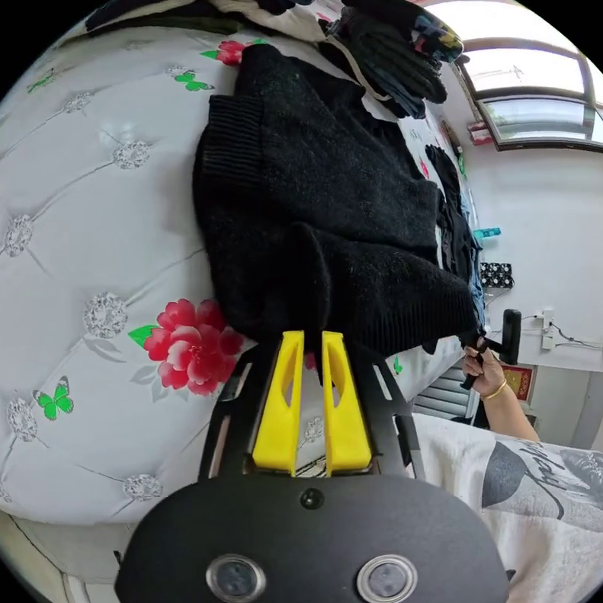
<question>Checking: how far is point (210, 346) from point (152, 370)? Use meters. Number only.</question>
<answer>0.054</answer>
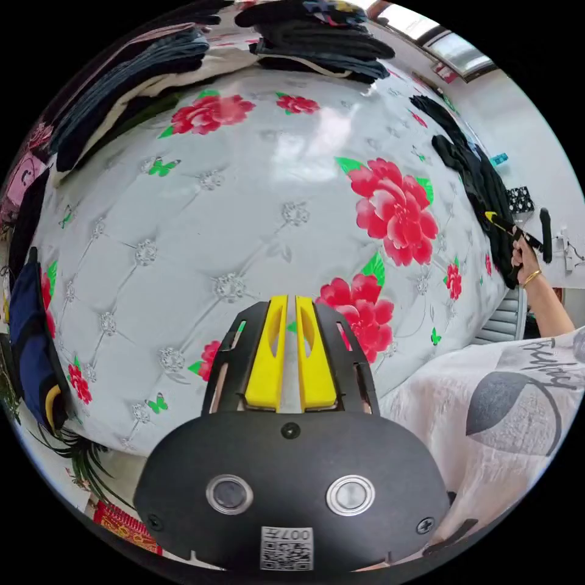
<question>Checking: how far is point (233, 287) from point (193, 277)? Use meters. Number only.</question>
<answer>0.052</answer>
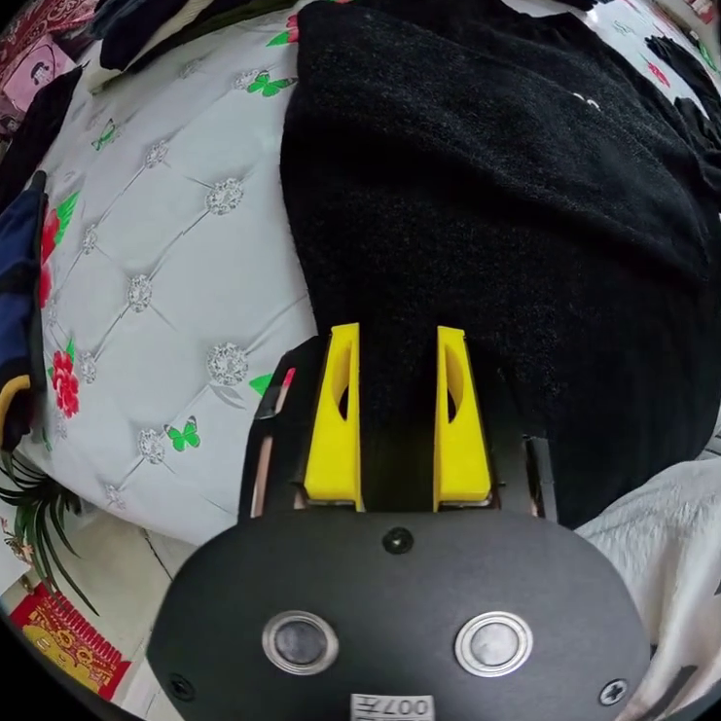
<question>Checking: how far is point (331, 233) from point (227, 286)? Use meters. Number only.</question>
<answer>0.100</answer>
